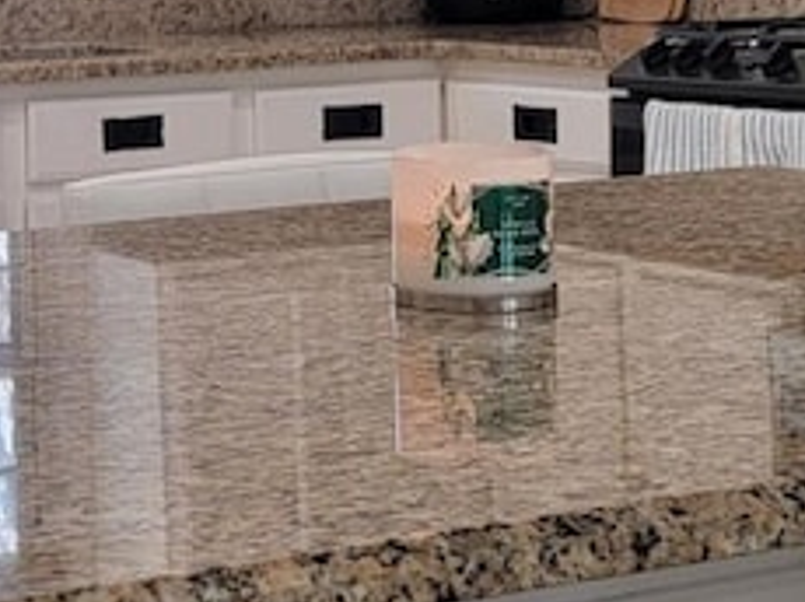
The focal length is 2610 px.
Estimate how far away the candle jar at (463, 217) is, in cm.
173.0
